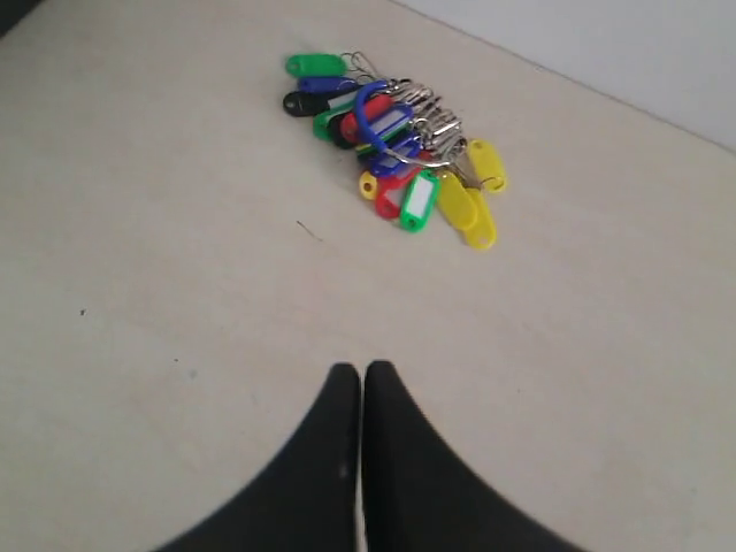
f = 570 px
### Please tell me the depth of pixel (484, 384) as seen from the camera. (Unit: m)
0.363 meters.

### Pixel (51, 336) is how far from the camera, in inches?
13.2 inches.

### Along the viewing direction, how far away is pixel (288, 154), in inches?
16.3 inches.

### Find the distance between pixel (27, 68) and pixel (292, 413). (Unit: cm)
31.3 centimeters.

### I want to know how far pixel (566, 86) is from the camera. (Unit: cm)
48.8 centimeters.

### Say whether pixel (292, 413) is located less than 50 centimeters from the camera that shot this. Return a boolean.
True

